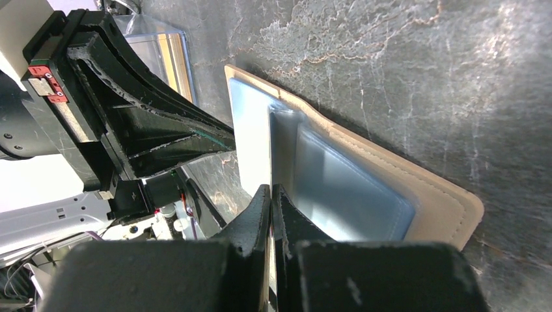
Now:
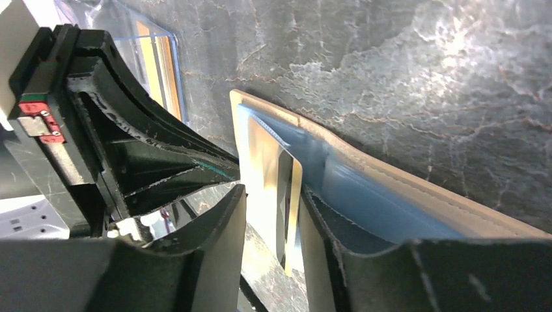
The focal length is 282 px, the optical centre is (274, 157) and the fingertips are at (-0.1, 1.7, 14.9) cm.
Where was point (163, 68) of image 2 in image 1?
[177, 63]
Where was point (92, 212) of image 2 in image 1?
[102, 170]
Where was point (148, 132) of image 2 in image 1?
[142, 98]
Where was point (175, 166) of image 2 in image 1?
[174, 134]
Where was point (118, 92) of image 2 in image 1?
[113, 62]
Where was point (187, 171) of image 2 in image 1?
[185, 139]
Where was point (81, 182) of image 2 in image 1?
[87, 139]
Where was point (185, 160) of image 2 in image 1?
[182, 128]
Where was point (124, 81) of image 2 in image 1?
[123, 55]
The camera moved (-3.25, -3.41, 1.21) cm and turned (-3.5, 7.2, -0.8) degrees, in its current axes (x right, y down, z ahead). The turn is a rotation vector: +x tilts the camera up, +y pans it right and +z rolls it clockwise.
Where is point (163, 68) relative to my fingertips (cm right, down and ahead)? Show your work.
In image 1: (177, 63)
Lens distortion: small
Corrected for the turn = (177, 63) rotated by (3.5, -7.2, 0.8) degrees = (134, 36)
Shift in y = 36 − 68 = -32 px
Pixels from centre = 36 − 157 = -121 px
Depth = (focal length × move down − pixels from centre × move ahead) ÷ shift = (282 × (-3.41) − (-121) × 1.21) ÷ (-32) = (-961.62 − (-146.41)) ÷ (-32) = -815.21 ÷ (-32) = 25.5 cm
Right of the camera = (x − centre x) × depth ÷ focal length = (163 − 274) × 25.5 ÷ 282 = -10.0 cm
Down from the camera = (y − centre y) × depth ÷ focal length = (68 − 157) × 25.5 ÷ 282 = -8.0 cm
Offset = (right, down, depth) − fingertips = (-10.0, -8.0, 25.5) − (-0.1, 1.7, 14.9) = (-9.9, -9.7, 10.6) cm
If I closed now, would that point be between the fingertips? no
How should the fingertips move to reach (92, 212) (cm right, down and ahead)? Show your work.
In image 1: (102, 170)
Lens distortion: small
Corrected for the turn = (102, 170) rotated by (3.5, -7.2, 0.8) degrees = (49, 150)
Shift in y = 150 − 212 = -62 px
Pixels from centre = 150 − 157 = -7 px
Depth = (focal length × move down − pixels from centre × move ahead) ÷ shift = (282 × (-3.41) − (-7) × 1.21) ÷ (-62) = (-961.62 − (-8.47)) ÷ (-62) = -953.15 ÷ (-62) = 15.4 cm
Right of the camera = (x − centre x) × depth ÷ focal length = (92 − 274) × 15.4 ÷ 282 = -9.9 cm
Down from the camera = (y − centre y) × depth ÷ focal length = (212 − 157) × 15.4 ÷ 282 = 3.0 cm
Offset = (right, down, depth) − fingertips = (-9.9, 3.0, 15.4) − (-0.1, 1.7, 14.9) = (-9.8, 1.3, 0.5) cm
If I closed now, would that point be between the fingertips? no
